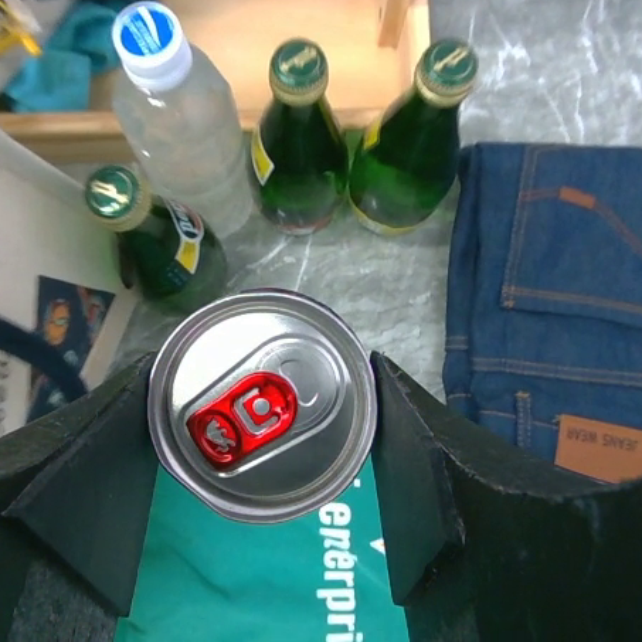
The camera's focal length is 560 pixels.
Operator: Express, in the camera's frame, the shift needed to bring the green beverage bottle @ column 176, row 255 to the location of the can @ column 264, row 383: left/right, up/down, forward/back.
Robot: 5.5 cm to the right, 4.2 cm down, 18.4 cm back
Operator: On the screen, to get to the can @ column 264, row 383, which vertical direction does the labelled bottle @ column 172, row 102 need to take?
Robot: Down
Operator: Thinking about the can @ column 264, row 383, would the labelled bottle @ column 172, row 102 need to go farther away from the camera or closer to the camera to end up in the same spot?
Robot: Closer
Operator: Is the can @ column 264, row 383 narrow enough to grasp if the fingers open to 2 cm? (yes/no)
Robot: No
Operator: Assuming the camera doesn't move, which way should the labelled bottle @ column 172, row 102 be pushed sideways so it sits in the horizontal centre of the image?
Robot: Right
